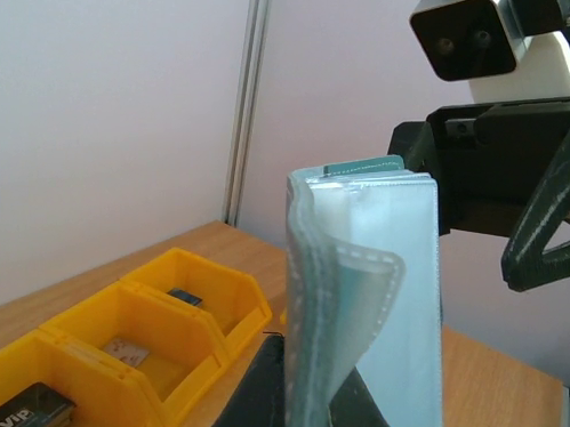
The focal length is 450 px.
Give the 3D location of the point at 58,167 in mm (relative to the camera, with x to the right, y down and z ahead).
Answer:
(-314, -65, 627)

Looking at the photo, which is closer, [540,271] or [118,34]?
[540,271]

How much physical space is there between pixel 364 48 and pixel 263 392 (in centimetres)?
76.8

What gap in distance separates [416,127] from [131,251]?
674 millimetres

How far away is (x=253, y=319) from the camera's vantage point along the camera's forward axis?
62.3cm

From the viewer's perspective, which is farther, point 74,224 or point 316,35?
point 316,35

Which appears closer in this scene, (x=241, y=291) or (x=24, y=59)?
(x=24, y=59)

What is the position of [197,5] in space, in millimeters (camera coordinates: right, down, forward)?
(-143, -340, 721)

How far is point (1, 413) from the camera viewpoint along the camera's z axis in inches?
17.58

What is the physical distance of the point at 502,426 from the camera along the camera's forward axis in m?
0.57

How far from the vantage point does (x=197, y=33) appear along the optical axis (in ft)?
2.44

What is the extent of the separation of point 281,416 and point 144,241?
79.9 centimetres

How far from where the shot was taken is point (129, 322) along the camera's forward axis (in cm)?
59.3

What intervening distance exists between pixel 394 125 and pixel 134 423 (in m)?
0.59

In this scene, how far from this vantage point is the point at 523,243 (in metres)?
0.15

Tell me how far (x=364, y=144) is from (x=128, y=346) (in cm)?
50.4

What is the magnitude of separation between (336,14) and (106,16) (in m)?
0.38

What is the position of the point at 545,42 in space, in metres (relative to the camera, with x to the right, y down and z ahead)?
(0.117, -0.077, 0.194)

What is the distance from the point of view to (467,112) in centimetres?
23.3

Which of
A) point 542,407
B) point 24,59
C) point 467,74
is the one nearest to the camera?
point 467,74

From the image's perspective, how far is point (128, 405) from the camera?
0.45 meters

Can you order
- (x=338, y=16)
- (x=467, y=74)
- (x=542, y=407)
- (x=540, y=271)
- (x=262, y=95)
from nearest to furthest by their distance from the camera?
(x=540, y=271) < (x=467, y=74) < (x=542, y=407) < (x=338, y=16) < (x=262, y=95)

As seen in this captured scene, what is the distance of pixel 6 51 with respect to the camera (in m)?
0.52
